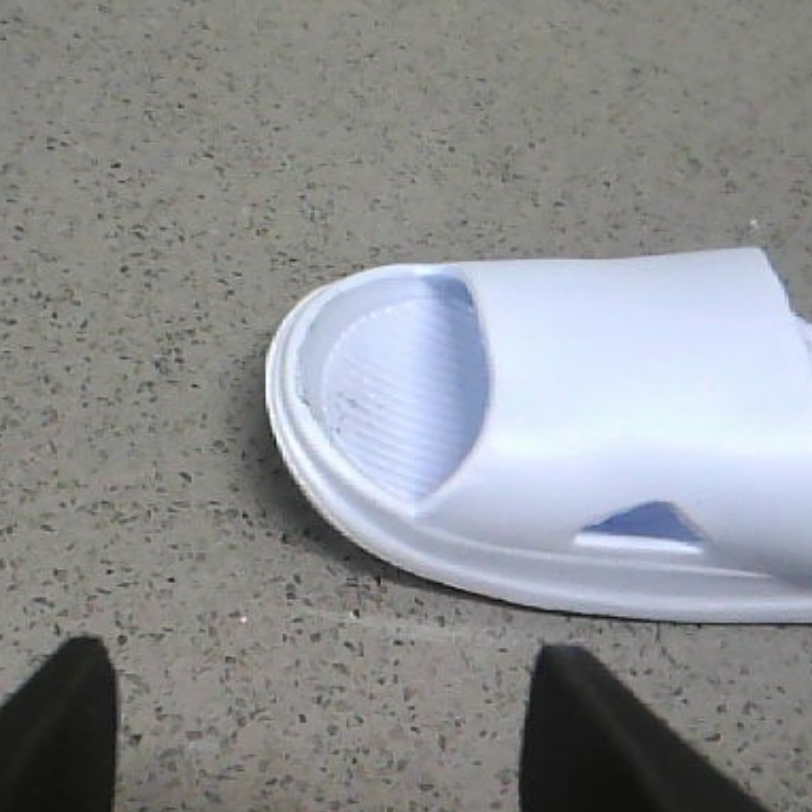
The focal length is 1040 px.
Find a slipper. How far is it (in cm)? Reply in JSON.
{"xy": [630, 438], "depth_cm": 23.1}
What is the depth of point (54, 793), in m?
0.088
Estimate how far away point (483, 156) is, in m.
0.361
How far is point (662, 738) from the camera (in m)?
0.094
